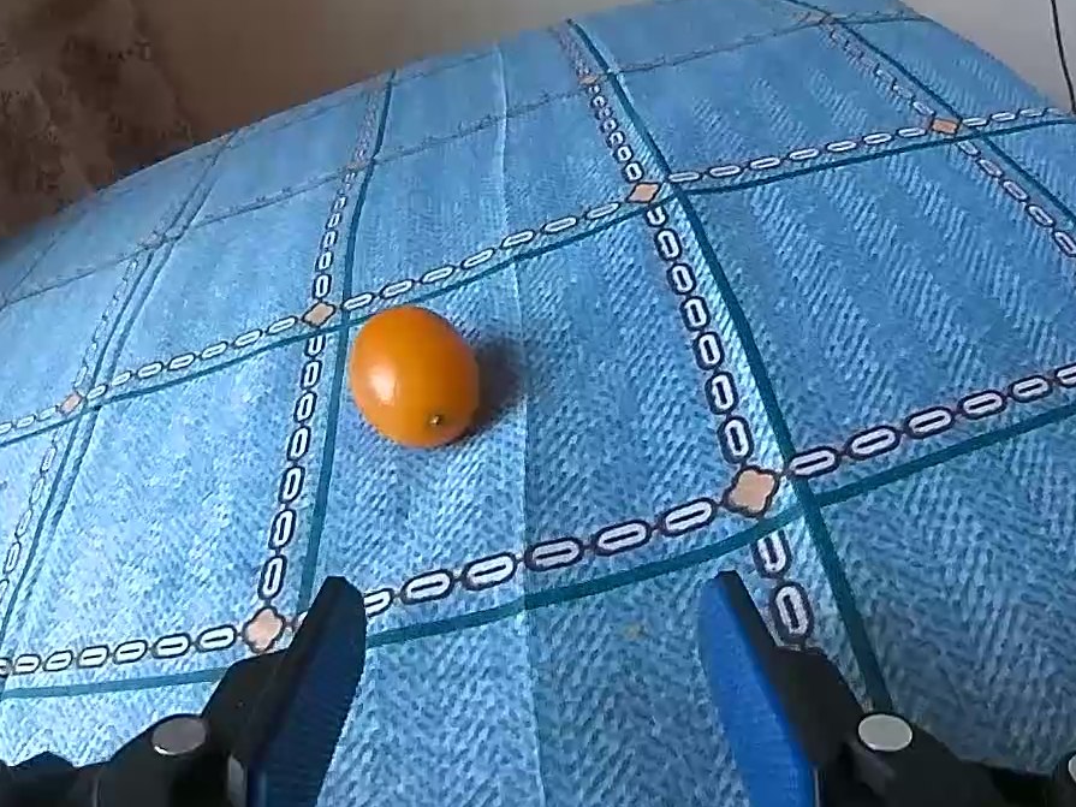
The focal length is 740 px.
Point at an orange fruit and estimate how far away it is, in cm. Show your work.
Location: (415, 374)
Endpoints: (414, 307), (414, 446)
Size in pixels = 446 − 307 = 139 px
True size ≈ 3.8 cm
Distance from the camera = focal length × true size ÷ size in pixels = 740 × 3.8 ÷ 139 = 20.2 cm
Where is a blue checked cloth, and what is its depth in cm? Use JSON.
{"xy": [809, 309], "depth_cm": 19.7}
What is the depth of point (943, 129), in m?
0.243
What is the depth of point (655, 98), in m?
0.304
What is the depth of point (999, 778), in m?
0.067
